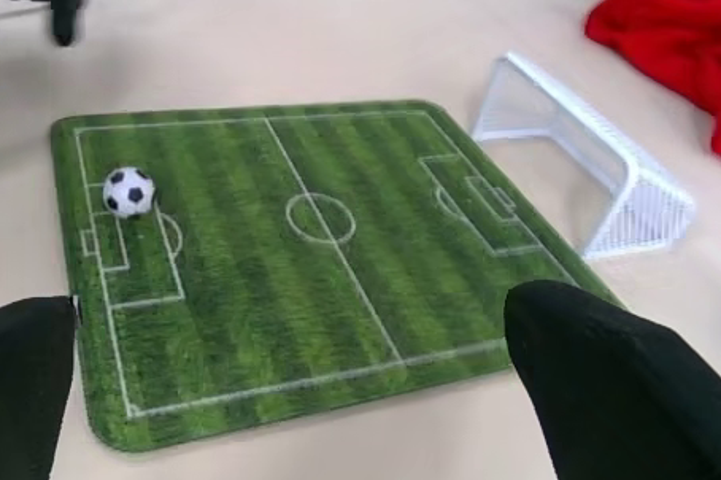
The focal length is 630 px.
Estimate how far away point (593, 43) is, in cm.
51.7
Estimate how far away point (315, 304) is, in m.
0.259
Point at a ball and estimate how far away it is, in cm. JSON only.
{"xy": [129, 191], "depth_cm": 27.2}
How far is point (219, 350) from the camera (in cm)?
23.5
